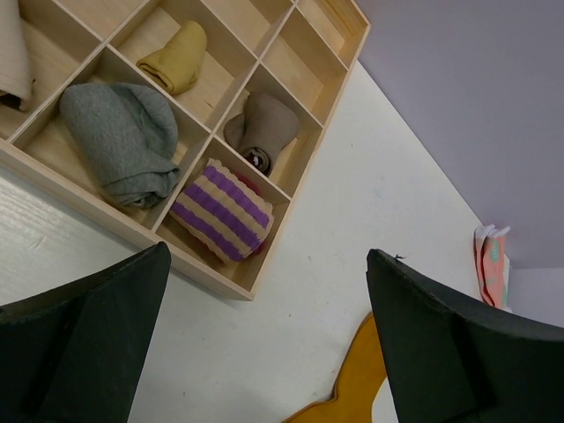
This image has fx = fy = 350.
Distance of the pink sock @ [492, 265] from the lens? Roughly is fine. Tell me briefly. Roughly 0.75 meters from the viewpoint.
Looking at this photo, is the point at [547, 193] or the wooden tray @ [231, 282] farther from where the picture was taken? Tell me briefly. Farther: the point at [547, 193]
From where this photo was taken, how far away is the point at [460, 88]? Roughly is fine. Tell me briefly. About 0.54 meters.
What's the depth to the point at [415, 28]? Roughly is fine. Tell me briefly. About 0.49 meters from the camera.
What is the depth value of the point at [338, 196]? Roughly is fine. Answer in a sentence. I'd say 0.49 meters.
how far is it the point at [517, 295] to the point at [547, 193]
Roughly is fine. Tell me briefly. Roughly 0.33 meters.
